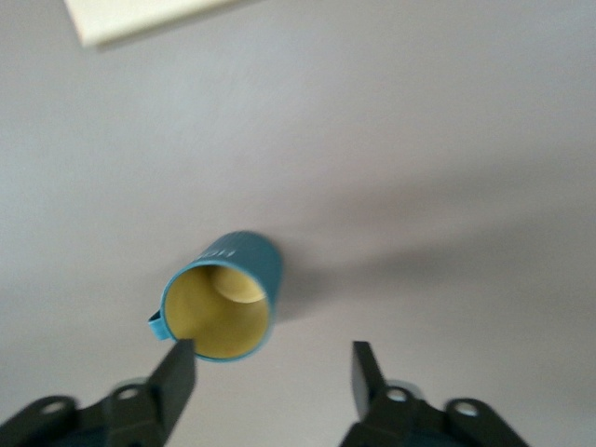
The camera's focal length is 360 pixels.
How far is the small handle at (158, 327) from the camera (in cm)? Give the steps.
True span ≈ 2.2 cm
Edge pixels: (153, 315), (163, 339)
Span in pixels = √((163 − 153)² + (339 − 315)²) = 26 px
Depth = focal length × true span ÷ span in pixels = 360 × 2.2 ÷ 26 = 30.5 cm
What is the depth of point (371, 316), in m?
0.360
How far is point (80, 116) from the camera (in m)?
0.334
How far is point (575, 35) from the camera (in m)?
0.291
